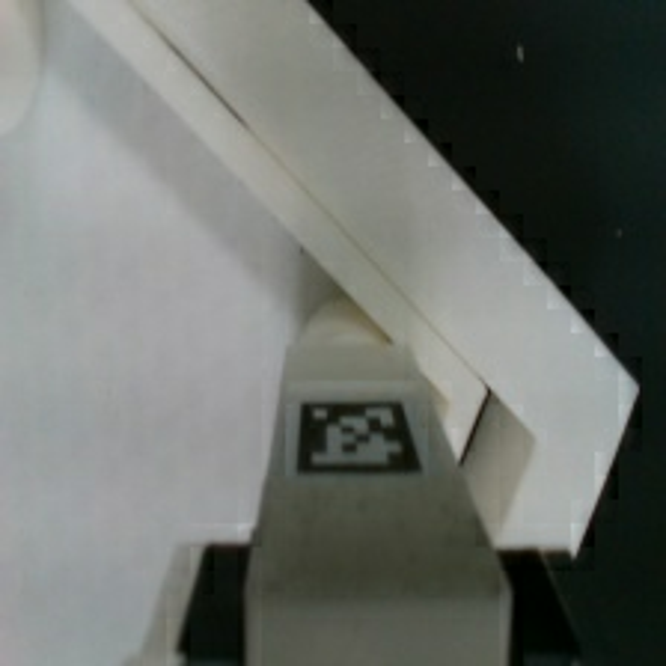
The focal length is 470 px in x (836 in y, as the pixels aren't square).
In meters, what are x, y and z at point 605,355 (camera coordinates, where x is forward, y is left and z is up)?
(0.119, -0.067, -0.004)

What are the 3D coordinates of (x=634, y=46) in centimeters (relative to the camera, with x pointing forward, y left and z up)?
(13.7, -8.6, 4.6)

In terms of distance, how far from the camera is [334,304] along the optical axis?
132 millimetres

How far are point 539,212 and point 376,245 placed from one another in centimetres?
6.0

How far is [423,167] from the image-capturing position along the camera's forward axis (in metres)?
0.11

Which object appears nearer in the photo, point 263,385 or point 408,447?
point 408,447

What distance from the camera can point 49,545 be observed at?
143 millimetres

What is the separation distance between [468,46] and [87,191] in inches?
4.32

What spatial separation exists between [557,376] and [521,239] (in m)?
0.03

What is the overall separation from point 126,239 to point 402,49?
3.31 inches

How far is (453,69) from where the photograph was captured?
135 millimetres

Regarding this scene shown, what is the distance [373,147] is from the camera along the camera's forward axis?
10.9 centimetres

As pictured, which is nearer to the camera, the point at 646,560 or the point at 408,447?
the point at 408,447

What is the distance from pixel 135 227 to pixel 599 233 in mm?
137

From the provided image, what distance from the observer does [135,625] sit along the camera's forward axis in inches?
5.78

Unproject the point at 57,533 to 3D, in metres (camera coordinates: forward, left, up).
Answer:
(0.143, 0.085, -0.035)

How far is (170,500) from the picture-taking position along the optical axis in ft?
0.47

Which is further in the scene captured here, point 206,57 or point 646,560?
point 646,560

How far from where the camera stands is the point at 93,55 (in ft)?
0.41

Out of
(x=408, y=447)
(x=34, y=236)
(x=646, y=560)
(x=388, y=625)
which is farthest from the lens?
(x=646, y=560)

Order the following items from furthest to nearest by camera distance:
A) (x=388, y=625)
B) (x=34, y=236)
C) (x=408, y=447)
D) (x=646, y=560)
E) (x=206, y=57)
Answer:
(x=646, y=560) > (x=34, y=236) > (x=206, y=57) > (x=408, y=447) > (x=388, y=625)

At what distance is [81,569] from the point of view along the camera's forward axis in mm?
144

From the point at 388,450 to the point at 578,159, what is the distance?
9.8 cm
